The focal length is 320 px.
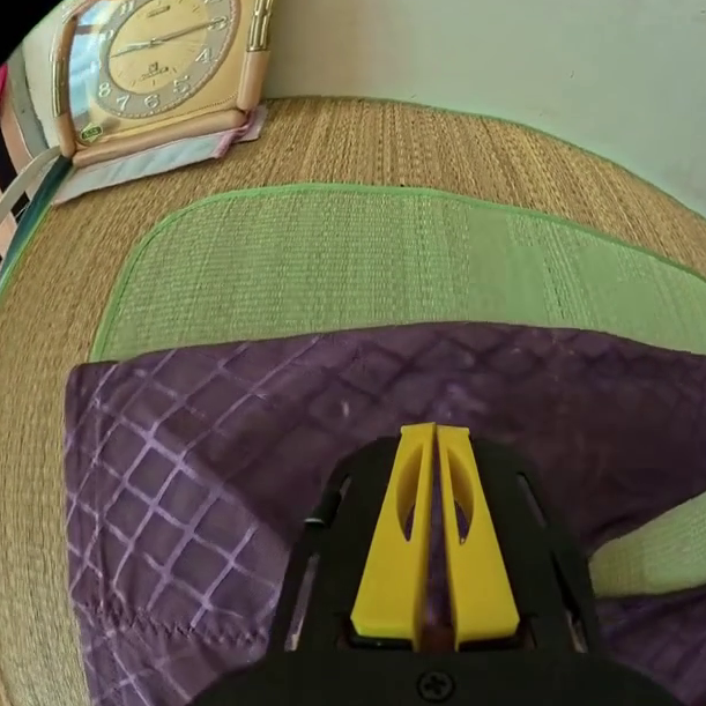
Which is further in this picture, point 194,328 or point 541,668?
point 194,328

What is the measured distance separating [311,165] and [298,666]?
0.46m

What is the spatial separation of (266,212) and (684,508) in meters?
0.55

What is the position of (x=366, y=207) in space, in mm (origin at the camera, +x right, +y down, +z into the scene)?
(8, -160, 352)

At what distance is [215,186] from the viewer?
38.4cm

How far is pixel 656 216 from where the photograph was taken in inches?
17.30

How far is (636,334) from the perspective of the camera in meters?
0.29

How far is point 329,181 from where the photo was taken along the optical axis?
1.238ft

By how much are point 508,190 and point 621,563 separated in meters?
0.46

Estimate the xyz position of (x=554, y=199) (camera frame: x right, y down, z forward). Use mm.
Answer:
(269, -243, 397)

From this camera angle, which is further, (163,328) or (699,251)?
(699,251)

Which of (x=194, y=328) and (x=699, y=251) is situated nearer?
(x=194, y=328)

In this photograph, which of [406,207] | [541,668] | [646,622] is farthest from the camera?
[406,207]

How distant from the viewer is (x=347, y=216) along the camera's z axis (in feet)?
1.13

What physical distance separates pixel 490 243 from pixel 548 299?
0.09m

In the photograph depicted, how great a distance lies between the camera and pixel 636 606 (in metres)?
0.14

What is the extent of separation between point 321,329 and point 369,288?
0.06 metres

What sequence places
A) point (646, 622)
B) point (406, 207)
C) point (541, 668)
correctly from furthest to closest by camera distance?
point (406, 207) → point (646, 622) → point (541, 668)

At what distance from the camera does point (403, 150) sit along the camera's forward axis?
417 millimetres

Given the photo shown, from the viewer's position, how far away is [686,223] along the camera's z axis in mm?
468

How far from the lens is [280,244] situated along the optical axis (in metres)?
0.33

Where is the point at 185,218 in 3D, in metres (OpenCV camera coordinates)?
(-0.197, -0.161, 0.354)

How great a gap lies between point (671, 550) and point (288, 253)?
0.48 meters
